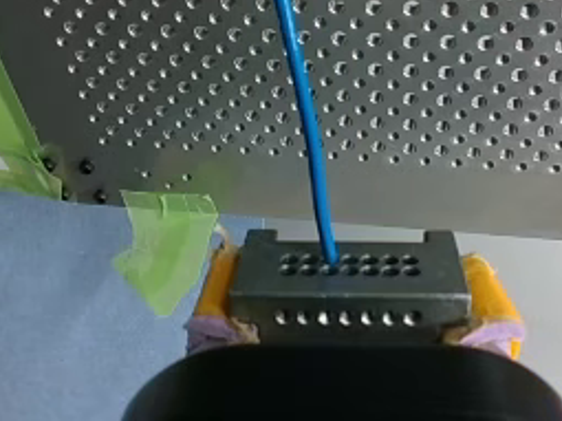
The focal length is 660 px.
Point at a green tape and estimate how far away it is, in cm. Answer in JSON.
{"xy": [173, 217], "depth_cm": 50.6}
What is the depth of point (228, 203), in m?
0.48
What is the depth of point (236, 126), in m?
0.43
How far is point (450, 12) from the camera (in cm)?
35.1
